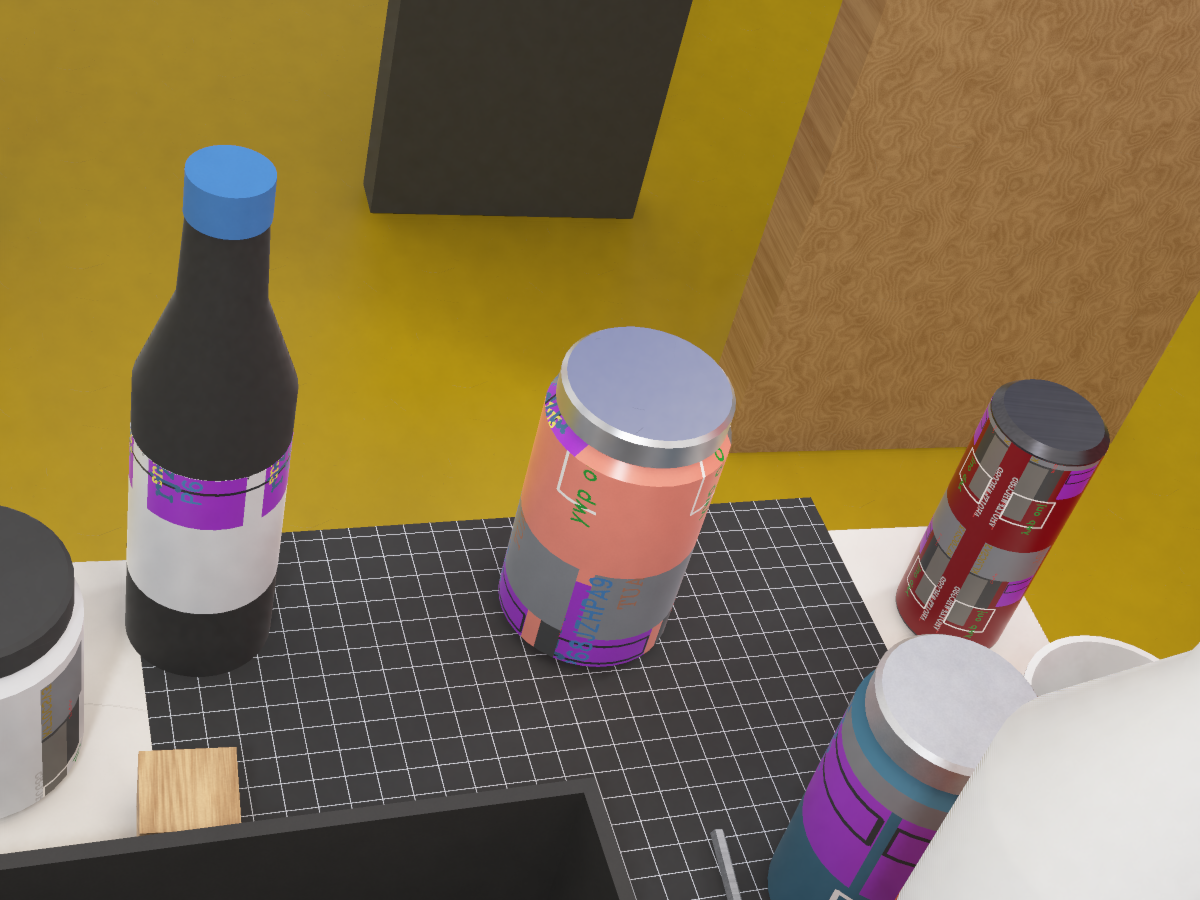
I'd like the distance from the camera to the bottle @ <211, 433>. I need it in m. Number only.

0.59

what's the real distance the jar @ <615, 494> to the bottle @ <211, 433>
I need it in m. Number only.

0.16

Tell me the distance between the camera and the jar @ <615, 494>. I need it in m. Number only.

0.66

Checking: how far is the can @ <1002, 511> from my camera right now, in m? Number only.

0.72

Looking at this photo, is the spot at pixel <580, 110> farther from the camera than the spot at pixel <46, 685>?

Yes

The spot at pixel <474, 435> is less than 5 metres from camera, true?

Yes

Based on this photo, what's the distance between the spot at pixel <46, 685> and the spot at pixel <474, 435>, in m? Number only.

1.51

